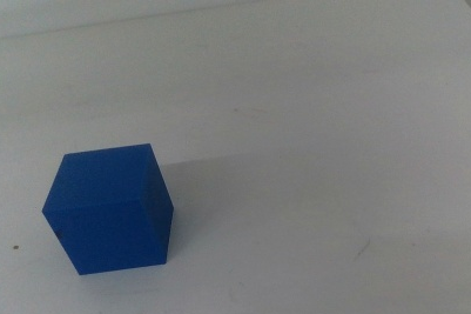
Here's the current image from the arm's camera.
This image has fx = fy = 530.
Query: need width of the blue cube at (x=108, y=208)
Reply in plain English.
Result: To grasp the blue cube at (x=108, y=208), the gripper must open about 7.4 cm.
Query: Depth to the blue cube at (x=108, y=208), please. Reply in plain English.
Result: From where the picture was taken, the blue cube at (x=108, y=208) is about 27.6 cm away.
